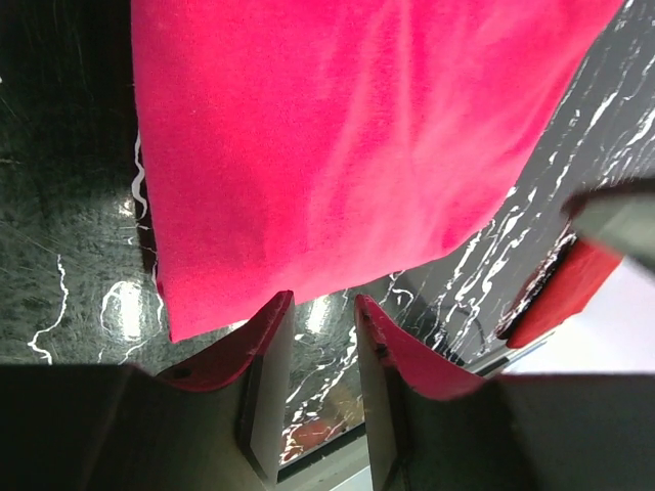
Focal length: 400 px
Q1. tcp to the pink cloth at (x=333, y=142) along the approach axis, how far
A1. Approx. 1.9 in.

